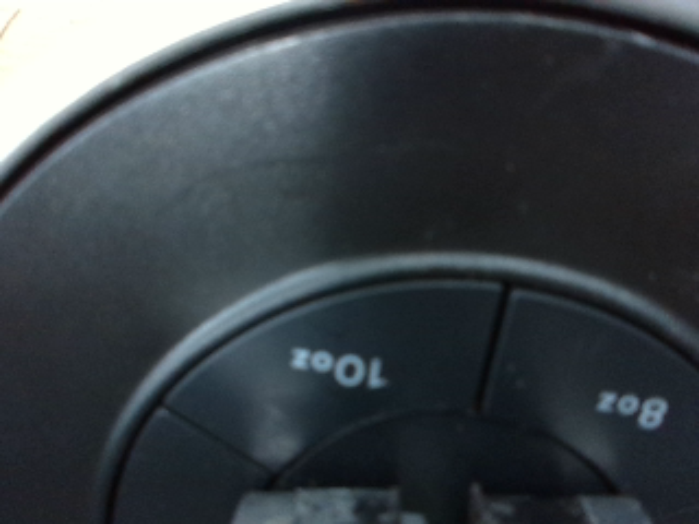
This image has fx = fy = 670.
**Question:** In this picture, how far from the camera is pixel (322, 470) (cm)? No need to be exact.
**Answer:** 6 centimetres

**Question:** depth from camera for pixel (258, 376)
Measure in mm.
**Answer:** 60 millimetres

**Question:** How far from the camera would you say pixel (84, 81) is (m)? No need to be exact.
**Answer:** 0.05 metres

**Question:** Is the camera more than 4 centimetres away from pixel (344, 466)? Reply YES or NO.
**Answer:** YES

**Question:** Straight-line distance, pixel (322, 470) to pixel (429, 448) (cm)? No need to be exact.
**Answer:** 1 centimetre

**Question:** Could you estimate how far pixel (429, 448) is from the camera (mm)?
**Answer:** 63 millimetres

